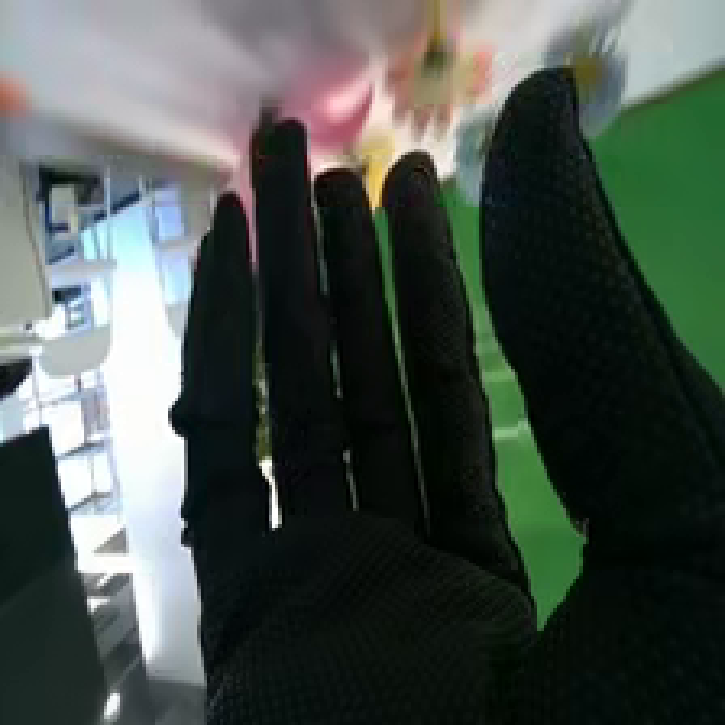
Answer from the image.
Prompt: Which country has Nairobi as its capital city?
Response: Nairobi is the capital city of Kenya.

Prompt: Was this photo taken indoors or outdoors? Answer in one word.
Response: Indoors

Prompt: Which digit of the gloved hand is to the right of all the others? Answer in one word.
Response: Thumb

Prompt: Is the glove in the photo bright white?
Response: No, the glove is black.

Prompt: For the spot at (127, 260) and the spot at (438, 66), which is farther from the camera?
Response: The farther one is the spot at (127, 260).

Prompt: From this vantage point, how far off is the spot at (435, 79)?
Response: Estimated at 0.4 feet.

